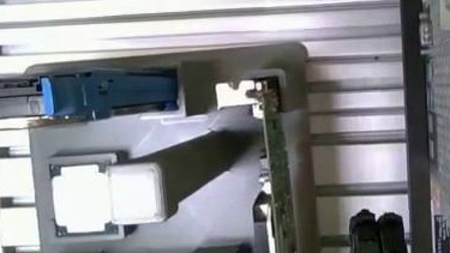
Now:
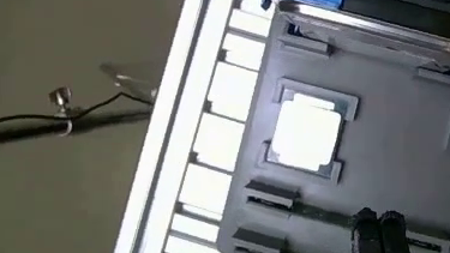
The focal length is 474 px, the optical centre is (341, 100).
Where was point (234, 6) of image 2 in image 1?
out of view
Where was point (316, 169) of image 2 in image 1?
[103, 229]
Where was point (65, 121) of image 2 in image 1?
out of view
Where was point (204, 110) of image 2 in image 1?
[2, 207]
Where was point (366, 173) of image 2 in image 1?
hidden
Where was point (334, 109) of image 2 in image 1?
[99, 170]
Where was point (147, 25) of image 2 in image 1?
hidden
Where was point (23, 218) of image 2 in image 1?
out of view
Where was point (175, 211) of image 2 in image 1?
out of view
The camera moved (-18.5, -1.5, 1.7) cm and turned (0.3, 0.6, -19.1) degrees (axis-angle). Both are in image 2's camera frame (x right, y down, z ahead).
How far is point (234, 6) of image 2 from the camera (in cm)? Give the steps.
Match in image 1: out of view, so can't triangulate
Estimated depth ~ 34.9 cm
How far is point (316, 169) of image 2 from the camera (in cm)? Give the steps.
Match in image 1: (103, 229)
Lens distortion: small
Without the rotation = (103, 229) rotated by (-0.3, -0.6, 19.1) degrees = (67, 146)
Shift in x = 67 - 316 = -249 px
Pixels from centre = 67 - 341 = -274 px
Depth = (focal length * move right - pixels from centre * move ahead) / shift = (474 * (-18.5) - (-274) * 1.7) / (-249) = (-8769 - (-465.8)) / (-249) = -8303.2 / (-249) = 33.3 cm
